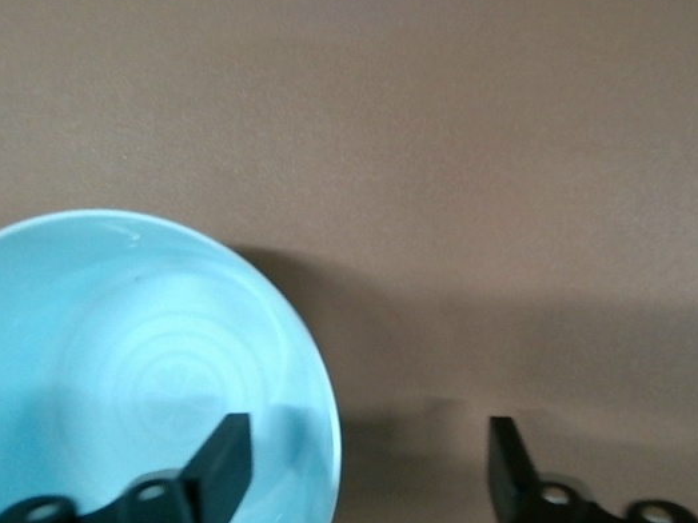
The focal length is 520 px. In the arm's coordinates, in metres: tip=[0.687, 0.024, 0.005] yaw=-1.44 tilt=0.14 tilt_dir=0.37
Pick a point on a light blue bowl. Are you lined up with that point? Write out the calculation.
Light blue bowl: pixel (127, 330)
Where the gripper would land: (375, 430)
Error right in the picture ≈ -0.079 m
Error up in the picture ≈ 0.035 m
Picture right, in the arm's axes = (cos(yaw), sin(yaw)) = (cos(-1.44), sin(-1.44)) = (0.130, -0.991)
Picture up, in the arm's axes = (-sin(yaw), cos(yaw)) = (0.991, 0.130)
Move = error right × picture right + error up × picture up = -0.079 × (0.130, -0.991) + 0.035 × (0.991, 0.130) = (0.024, 0.083) m
New position = tip + move = (0.687, 0.024) + (0.024, 0.083) = (0.711, 0.107) m
Distance to move = √(0.024² + 0.083²) = 0.086 m
Lined up (within 0.02 m)? 0.086 ≥ 0.02, so no
